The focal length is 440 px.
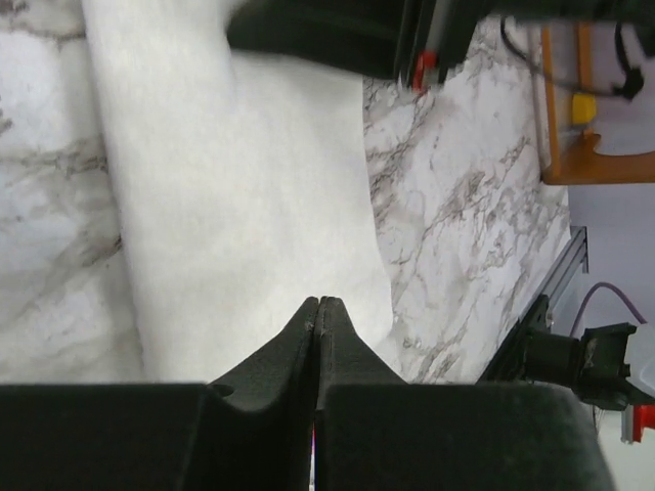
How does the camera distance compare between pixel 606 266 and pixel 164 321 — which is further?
pixel 606 266

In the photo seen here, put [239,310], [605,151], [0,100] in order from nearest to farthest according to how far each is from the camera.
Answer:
[0,100], [239,310], [605,151]

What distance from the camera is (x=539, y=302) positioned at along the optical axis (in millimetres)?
605

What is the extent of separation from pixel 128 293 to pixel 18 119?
7.7 centimetres

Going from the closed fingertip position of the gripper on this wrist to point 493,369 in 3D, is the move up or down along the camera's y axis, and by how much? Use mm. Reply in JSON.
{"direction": "down", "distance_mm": 123}

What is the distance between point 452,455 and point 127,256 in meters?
0.18

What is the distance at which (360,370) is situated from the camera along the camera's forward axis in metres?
0.08

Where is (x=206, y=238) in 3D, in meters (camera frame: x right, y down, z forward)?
(-0.055, -0.003, 0.205)

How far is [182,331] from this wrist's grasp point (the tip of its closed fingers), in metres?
0.08

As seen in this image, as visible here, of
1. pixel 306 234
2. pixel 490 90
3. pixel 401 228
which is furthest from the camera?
pixel 490 90

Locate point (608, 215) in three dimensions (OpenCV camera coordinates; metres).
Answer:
(0.464, -0.050, 0.713)

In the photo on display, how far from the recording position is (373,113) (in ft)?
1.01

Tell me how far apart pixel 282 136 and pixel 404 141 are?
5.30 inches

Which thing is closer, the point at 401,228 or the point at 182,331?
the point at 182,331

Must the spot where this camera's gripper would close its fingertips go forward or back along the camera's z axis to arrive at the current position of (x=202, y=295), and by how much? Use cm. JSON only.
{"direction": "forward", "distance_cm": 5.6}

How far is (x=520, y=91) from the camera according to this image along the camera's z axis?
1.677 feet

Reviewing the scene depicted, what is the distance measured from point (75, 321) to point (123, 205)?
0.164 feet

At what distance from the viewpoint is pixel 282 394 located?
7.0 cm

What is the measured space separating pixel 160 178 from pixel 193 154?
1.9 cm

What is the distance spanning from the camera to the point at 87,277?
180 mm

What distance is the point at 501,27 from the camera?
461 mm

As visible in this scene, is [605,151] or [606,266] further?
[606,266]

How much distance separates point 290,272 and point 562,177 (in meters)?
0.47

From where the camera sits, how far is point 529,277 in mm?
580

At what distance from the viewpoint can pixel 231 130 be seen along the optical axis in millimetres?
211

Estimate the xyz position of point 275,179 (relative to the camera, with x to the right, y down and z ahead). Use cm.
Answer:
(-2.7, -3.4, 23.4)

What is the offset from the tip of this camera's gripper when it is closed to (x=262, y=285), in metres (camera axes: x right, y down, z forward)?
(-0.031, 0.001, 0.081)
